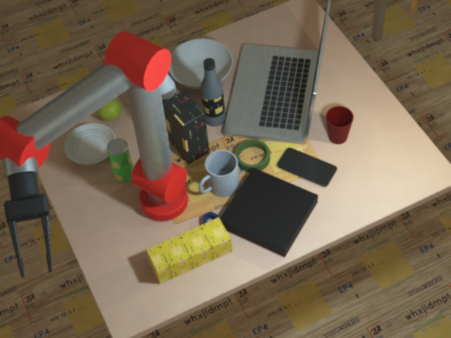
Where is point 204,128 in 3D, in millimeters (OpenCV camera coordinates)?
(-54, -106, 2218)

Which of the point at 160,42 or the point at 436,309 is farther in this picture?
the point at 160,42

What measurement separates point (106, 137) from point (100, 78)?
22.98 inches

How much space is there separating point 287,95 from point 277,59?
0.462ft

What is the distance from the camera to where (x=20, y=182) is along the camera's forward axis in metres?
1.83

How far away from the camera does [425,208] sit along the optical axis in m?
3.20

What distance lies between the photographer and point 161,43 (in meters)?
3.78

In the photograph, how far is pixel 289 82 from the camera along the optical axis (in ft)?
7.96

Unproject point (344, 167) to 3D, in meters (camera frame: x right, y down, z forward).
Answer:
(0.316, -0.005, 2.260)

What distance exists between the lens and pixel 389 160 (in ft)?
7.43

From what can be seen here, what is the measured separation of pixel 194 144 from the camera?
2242 millimetres

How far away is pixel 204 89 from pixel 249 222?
381mm

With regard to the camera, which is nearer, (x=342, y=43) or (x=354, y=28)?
(x=342, y=43)

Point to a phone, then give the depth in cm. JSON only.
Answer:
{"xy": [306, 167], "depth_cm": 225.4}

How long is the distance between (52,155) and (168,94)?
369 mm

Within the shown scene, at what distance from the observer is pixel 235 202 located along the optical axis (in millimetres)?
2169

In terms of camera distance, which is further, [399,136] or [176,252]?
[399,136]

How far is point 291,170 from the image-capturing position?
2252mm

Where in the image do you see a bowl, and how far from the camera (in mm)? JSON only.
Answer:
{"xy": [88, 144], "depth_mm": 2348}
